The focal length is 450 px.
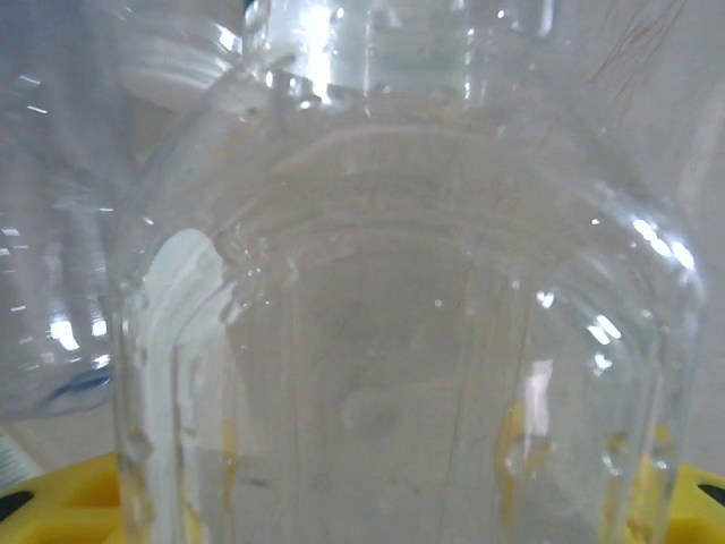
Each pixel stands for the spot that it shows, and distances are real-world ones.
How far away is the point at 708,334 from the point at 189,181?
7.15 inches

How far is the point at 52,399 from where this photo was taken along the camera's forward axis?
0.176m

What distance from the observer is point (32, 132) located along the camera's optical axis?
174 millimetres

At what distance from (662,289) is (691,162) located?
4.1 centimetres

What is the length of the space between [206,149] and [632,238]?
0.492ft

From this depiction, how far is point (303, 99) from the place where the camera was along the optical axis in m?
0.157

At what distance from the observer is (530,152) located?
148 mm

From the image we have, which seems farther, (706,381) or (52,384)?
(52,384)

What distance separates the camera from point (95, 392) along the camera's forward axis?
17.2 centimetres

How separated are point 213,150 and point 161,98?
2.9cm

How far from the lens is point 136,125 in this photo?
0.546 ft

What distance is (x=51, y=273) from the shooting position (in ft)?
0.572

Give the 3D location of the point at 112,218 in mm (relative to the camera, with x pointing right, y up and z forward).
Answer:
(-93, 21, 169)

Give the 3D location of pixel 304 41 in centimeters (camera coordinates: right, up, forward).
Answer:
(-1.8, 8.2, 15.5)

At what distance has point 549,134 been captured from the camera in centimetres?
14.6

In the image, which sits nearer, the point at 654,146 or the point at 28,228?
the point at 654,146

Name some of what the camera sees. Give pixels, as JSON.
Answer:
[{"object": "clear bottle", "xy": [397, 341]}]
